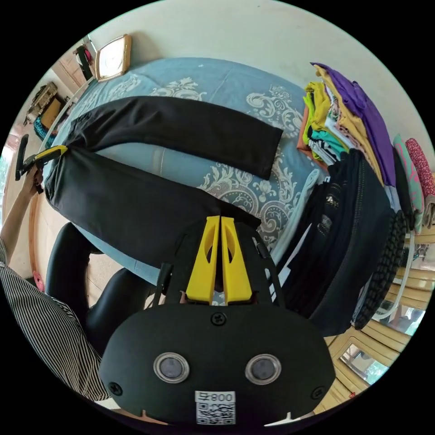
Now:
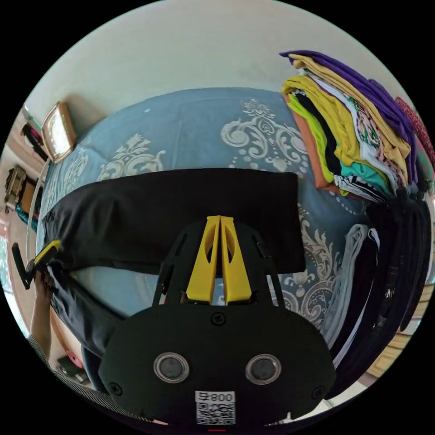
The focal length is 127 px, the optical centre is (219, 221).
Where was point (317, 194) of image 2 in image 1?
[296, 150]
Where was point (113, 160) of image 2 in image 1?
[165, 87]
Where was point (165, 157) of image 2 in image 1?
[205, 96]
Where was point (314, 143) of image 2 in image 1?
[306, 122]
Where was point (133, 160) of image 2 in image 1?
[181, 91]
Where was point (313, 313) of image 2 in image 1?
[269, 225]
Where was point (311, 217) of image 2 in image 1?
[285, 159]
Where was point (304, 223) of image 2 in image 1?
[279, 159]
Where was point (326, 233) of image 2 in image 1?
[293, 173]
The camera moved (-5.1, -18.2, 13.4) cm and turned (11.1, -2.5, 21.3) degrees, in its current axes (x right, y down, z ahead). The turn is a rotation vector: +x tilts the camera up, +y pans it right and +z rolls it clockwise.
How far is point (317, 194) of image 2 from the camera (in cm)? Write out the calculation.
Same point in image 1: (296, 150)
Lens distortion: too large to triangulate
Depth by eye ≈ 24.3 cm
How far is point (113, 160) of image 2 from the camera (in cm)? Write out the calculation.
Same point in image 1: (165, 87)
Lens distortion: too large to triangulate
Depth by eye ≈ 29.8 cm
